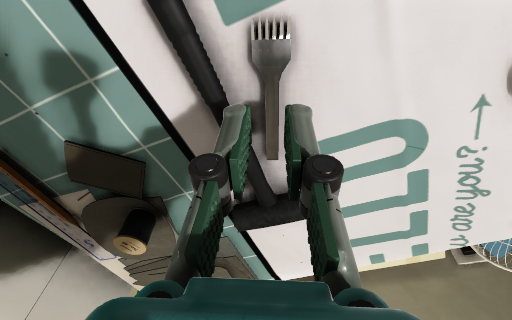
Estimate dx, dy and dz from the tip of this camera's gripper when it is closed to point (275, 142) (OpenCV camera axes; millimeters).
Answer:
(8, -3, 58)

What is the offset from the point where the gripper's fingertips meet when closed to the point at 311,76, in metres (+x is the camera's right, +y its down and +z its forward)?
(0.028, -0.041, 0.031)

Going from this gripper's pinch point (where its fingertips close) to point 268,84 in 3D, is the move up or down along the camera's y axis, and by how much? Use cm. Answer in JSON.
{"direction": "up", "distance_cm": 3.6}

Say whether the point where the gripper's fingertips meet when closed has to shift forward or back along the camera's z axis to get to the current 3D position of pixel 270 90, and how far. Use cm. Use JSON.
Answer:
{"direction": "forward", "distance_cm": 3.2}

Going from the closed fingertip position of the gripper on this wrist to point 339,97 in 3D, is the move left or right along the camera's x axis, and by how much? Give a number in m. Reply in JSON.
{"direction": "right", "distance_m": 0.048}

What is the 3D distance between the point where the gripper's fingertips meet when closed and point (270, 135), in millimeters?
55

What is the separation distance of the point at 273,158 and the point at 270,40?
0.084 m

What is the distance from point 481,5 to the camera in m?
0.139

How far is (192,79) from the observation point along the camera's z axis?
0.174m

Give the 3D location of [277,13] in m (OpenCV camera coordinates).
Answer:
(0.011, -0.078, 0.146)

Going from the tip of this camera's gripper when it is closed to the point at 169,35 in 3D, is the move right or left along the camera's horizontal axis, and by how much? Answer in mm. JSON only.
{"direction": "left", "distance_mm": 51}

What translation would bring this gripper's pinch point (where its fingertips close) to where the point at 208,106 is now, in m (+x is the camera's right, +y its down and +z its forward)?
(-0.035, -0.024, 0.035)

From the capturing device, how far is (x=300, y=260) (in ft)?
1.011

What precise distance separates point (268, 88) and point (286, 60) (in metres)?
0.020

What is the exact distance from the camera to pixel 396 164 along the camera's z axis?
21.0 cm

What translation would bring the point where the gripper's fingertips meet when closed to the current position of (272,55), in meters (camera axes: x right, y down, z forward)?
(0.004, -0.049, 0.018)

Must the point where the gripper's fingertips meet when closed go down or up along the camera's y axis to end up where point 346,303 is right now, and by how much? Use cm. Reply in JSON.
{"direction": "down", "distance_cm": 4.4}

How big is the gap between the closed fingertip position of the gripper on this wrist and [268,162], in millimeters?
80

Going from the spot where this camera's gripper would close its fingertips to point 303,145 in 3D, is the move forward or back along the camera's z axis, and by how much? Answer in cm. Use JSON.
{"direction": "back", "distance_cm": 2.5}
